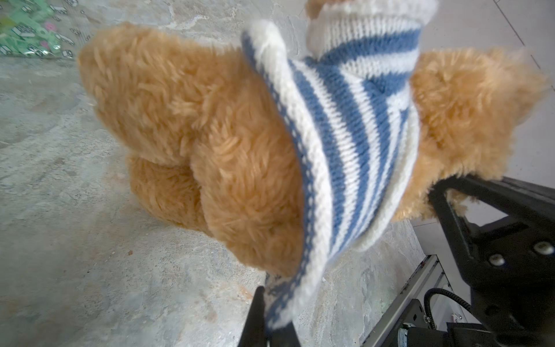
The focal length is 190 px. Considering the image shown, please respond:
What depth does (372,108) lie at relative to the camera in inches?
2.66

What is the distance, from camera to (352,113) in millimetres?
64

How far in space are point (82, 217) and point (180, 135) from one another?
6.28 inches

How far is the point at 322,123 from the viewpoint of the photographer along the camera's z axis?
60 mm

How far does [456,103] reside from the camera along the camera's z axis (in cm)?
10.1

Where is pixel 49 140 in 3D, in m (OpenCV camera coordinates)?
(-0.190, -0.036, 0.168)

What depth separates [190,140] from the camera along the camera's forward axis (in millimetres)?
74

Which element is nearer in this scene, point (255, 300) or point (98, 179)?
point (255, 300)

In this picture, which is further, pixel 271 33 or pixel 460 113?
pixel 460 113

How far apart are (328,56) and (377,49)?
0.61 inches

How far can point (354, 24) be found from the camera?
63 mm

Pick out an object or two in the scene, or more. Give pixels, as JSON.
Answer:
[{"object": "green patterned packet", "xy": [27, 29]}]

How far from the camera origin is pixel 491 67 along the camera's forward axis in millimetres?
102

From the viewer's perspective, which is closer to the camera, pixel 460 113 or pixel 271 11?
pixel 460 113

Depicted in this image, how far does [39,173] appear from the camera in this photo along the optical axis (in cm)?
15.9

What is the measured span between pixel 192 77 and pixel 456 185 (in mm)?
165

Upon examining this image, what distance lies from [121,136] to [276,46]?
6.9 cm

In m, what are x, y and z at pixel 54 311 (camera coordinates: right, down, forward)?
(-0.155, 0.086, 0.139)
